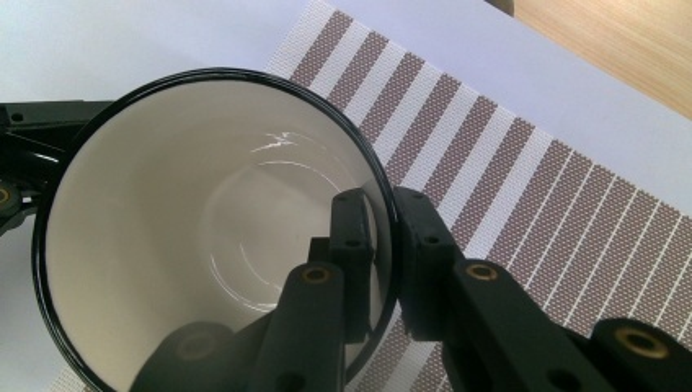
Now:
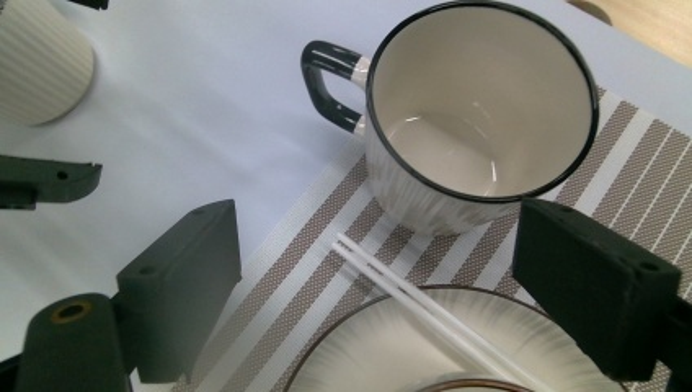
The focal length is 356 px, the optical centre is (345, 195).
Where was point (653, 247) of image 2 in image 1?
[545, 304]
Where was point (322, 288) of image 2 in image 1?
out of view
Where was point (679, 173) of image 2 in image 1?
[578, 208]
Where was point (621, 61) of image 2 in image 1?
[517, 62]
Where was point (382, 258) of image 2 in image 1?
hidden
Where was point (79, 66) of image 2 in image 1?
out of view
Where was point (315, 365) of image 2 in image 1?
out of view
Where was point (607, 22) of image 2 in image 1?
[509, 0]
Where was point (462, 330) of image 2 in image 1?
out of view
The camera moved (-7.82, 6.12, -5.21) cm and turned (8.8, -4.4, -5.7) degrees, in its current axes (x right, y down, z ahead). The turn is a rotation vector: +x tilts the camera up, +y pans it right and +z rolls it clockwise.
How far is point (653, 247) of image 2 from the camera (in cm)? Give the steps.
In image 1: (545, 304)
Lens distortion: small
Without the rotation = (545, 304) rotated by (-8.8, 4.4, 5.7) degrees = (582, 398)
Shift in y = 398 − 247 = 151 px
Pixels from centre = 398 − 195 = 203 px
Depth = (focal length × move down − pixels from centre × move ahead) / shift = (356 × 6.12 − 203 × (-5.21)) / 151 = (2178.72 − (-1057.63)) / 151 = 3236.35 / 151 = 21.4 cm
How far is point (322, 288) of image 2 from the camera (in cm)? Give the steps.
In image 1: out of view, so can't triangulate
Depth by eye ≈ 21.6 cm
